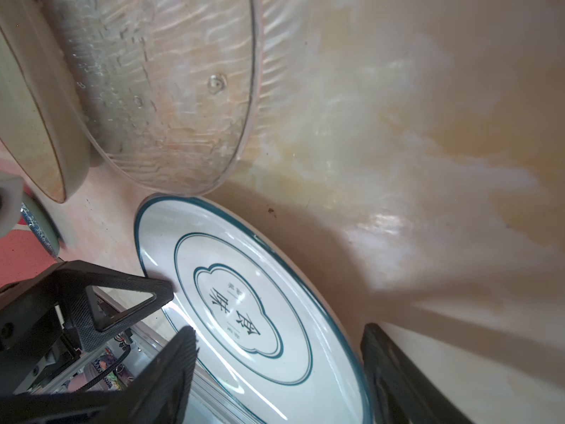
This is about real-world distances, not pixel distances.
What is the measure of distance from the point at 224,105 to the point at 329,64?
0.047 meters

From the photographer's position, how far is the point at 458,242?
0.074m

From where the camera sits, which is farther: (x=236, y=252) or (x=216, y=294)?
(x=216, y=294)

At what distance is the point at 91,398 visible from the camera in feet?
0.326

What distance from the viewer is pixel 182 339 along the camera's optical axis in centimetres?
8.3

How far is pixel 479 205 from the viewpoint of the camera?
6.7 cm

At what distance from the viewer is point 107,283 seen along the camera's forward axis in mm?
179

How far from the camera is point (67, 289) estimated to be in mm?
174

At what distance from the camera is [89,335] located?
0.184m

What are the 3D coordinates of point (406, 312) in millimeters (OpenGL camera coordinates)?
(49, -37, -96)

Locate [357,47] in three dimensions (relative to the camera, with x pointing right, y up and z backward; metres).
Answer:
(0.021, 0.043, -0.064)

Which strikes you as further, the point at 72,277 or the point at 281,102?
the point at 72,277

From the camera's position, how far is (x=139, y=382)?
0.065 m

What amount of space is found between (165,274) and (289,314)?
0.401 ft

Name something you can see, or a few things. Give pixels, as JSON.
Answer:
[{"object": "rippled clear glass plate", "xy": [174, 92]}]

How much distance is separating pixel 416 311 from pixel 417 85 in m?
0.075

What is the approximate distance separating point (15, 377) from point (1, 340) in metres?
0.035

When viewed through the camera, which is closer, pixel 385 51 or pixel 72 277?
pixel 385 51
